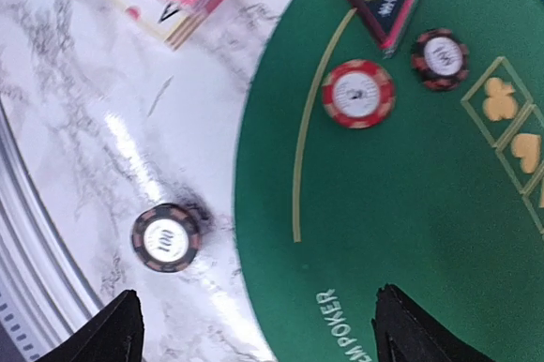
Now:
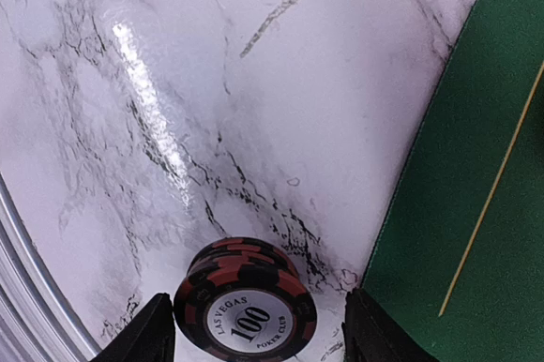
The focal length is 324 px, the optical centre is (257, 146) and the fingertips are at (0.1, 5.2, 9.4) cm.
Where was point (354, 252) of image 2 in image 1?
[224, 203]
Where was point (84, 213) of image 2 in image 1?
[88, 207]
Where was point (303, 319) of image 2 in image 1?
[187, 232]
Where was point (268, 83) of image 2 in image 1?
[162, 125]
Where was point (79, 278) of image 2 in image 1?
[87, 250]
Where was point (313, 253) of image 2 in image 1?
[201, 207]
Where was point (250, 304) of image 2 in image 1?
[163, 228]
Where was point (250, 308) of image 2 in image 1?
[163, 230]
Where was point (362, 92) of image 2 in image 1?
[206, 119]
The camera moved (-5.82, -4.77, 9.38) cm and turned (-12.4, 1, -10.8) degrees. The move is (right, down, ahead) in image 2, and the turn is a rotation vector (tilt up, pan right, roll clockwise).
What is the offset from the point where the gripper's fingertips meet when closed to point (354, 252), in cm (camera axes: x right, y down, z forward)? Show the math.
In image 1: (224, 203)
Lens distortion: small
Without the rotation = (224, 203) rotated by (12.4, -1, 10.8) degrees = (215, 125)
Disparity in x = 215 - 354 = -139 px
Pixels from centre = 215 - 257 = -42 px
Depth = (focal length · move right - pixels from centre · move ahead) / disparity = (324 · (-5.82) - (-42) · 9.38) / (-139) = (-1885.68 - (-393.96)) / (-139) = -1491.72 / (-139) = 10.7 cm
Right of the camera ≈ 3.5 cm
Down from the camera ≈ 3.8 cm
From the fingertips = (right, down, depth) - fingertips = (3.5, 3.8, 10.7) - (0.1, 5.2, 9.4) = (3.4, -1.4, 1.3) cm
Between the fingers? no
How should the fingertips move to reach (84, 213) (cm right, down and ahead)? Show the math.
In image 1: (88, 207)
Lens distortion: noticeable, but triangulation still works here
Without the rotation = (88, 207) rotated by (12.4, -1, 10.8) degrees = (80, 104)
Disparity in y = 104 - 213 = -109 px
Pixels from centre = 104 - 146 = -42 px
Depth = (focal length · move down - pixels from centre · move ahead) / disparity = (324 · (-4.77) - (-42) · 9.38) / (-109) = (-1545.48 - (-393.96)) / (-109) = -1151.52 / (-109) = 10.6 cm
Right of the camera ≈ -6.3 cm
Down from the camera ≈ 2.5 cm
From the fingertips = (right, down, depth) - fingertips = (-6.3, 2.5, 10.6) - (0.1, 5.2, 9.4) = (-6.4, -2.7, 1.2) cm
Between the fingers? no
